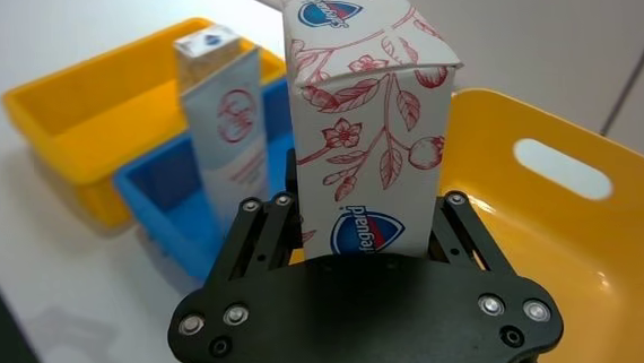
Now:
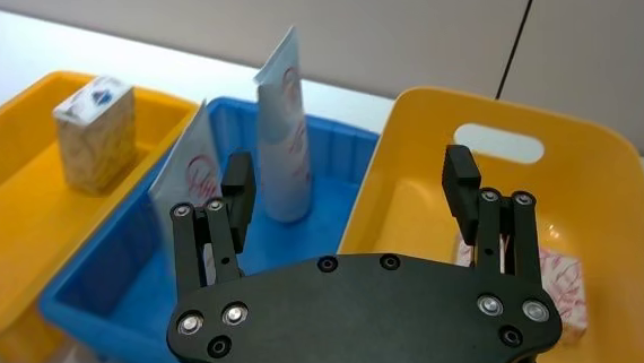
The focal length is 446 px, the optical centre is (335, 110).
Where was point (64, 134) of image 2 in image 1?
[177, 61]
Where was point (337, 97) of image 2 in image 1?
hidden
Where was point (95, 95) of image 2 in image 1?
[208, 37]
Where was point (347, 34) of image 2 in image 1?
[453, 33]
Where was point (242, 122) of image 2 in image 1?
hidden
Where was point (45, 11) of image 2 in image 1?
out of view
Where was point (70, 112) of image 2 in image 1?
[184, 45]
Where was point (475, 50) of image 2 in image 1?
[585, 73]
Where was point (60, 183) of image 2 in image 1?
[175, 105]
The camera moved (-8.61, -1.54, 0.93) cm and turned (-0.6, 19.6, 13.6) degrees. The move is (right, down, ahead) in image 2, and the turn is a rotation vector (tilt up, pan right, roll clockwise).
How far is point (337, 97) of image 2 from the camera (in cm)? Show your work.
Same point in image 1: hidden, so can't triangulate
Depth ≈ 57.5 cm
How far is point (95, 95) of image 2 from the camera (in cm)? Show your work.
Same point in image 1: (208, 37)
Lens distortion: small
Corrected for the turn = (208, 37) rotated by (0.6, -19.6, -13.6) degrees = (0, 76)
Parallax in x = 0 − 95 = -95 px
Pixels from centre = 0 − 335 = -335 px
Depth = (focal length × move right − pixels from centre × move ahead) ÷ parallax = (446 × (-8.61) − (-335) × 0.93) ÷ (-95) = (-3840.06 − (-311.55)) ÷ (-95) = -3528.51 ÷ (-95) = 37.1 cm
